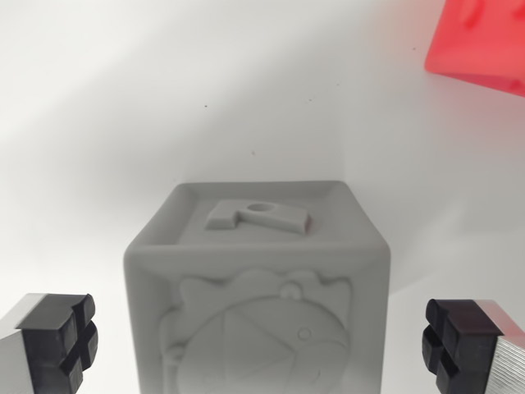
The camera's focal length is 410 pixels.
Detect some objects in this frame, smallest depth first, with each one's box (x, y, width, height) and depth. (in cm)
1. gray toy block: [125, 181, 265, 213], 9.0 cm
2. red toy block: [425, 0, 100, 96], 9.7 cm

